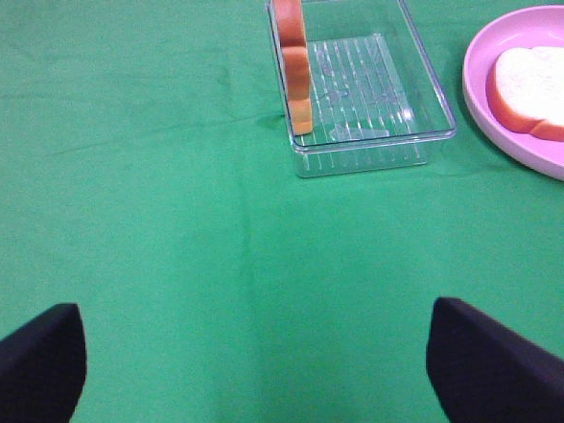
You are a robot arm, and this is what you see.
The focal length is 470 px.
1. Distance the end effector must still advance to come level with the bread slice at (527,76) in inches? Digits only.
13.8
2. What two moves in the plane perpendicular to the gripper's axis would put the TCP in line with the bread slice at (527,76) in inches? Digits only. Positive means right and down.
(10.1, -1.2)
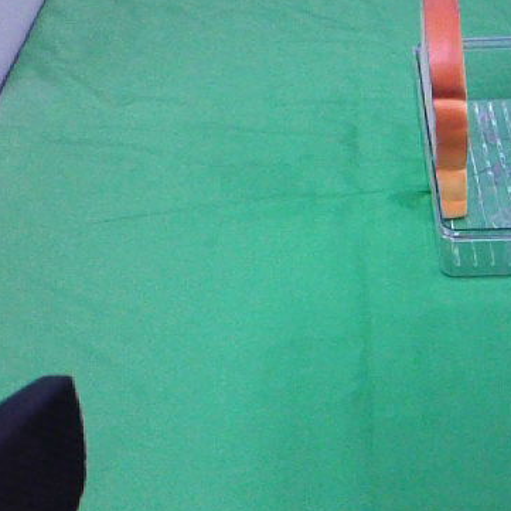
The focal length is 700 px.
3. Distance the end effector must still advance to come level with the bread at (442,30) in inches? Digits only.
12.2
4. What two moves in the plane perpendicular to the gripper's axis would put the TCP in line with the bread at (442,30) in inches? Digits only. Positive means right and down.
(2.6, -1.6)
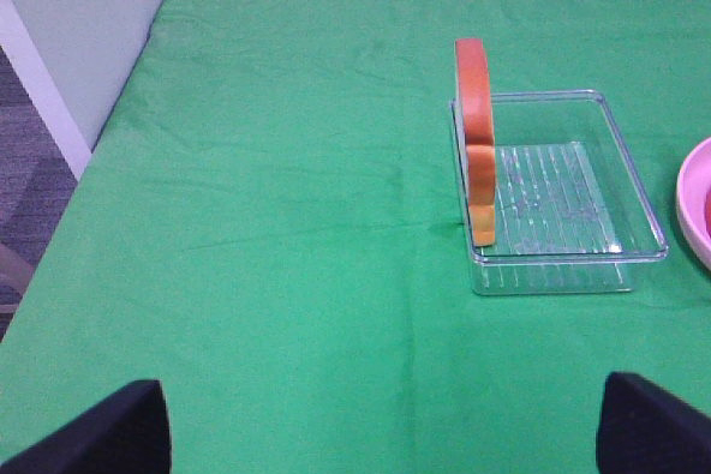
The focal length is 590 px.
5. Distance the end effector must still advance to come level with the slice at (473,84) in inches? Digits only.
12.3
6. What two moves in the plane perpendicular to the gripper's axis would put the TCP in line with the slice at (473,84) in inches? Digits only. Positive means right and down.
(2.6, -1.7)
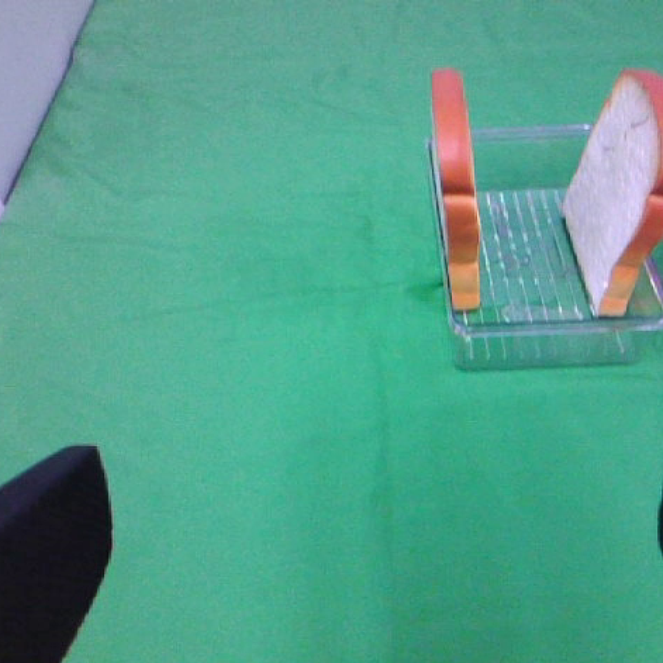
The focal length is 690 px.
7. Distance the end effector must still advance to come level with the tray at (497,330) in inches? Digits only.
11.3
